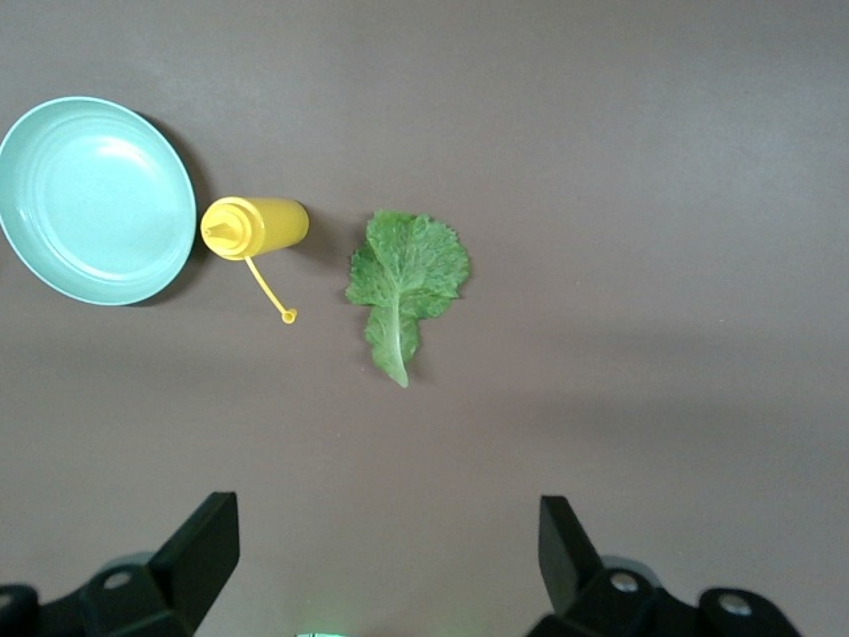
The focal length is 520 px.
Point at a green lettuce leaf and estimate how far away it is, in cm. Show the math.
Location: (411, 264)
Opposite edges: (367, 340), (435, 220)
Span in the image = √((435 - 367)² + (340 - 220)²) = 138 px
Actual span ≈ 13.9 cm
Depth = focal length · actual span / span in the image = 520 · 13.9 / 138 = 52.4 cm
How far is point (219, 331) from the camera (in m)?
0.551
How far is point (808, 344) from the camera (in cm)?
53.3
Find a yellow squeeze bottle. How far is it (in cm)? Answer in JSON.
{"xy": [243, 228], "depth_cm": 37.3}
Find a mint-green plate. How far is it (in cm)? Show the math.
Location: (98, 218)
Opposite edges: (98, 100), (98, 303)
Span in the image = 303 - 100 = 203 px
Actual span ≈ 19.6 cm
Depth = focal length · actual span / span in the image = 520 · 19.6 / 203 = 50.2 cm
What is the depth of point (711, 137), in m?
0.487
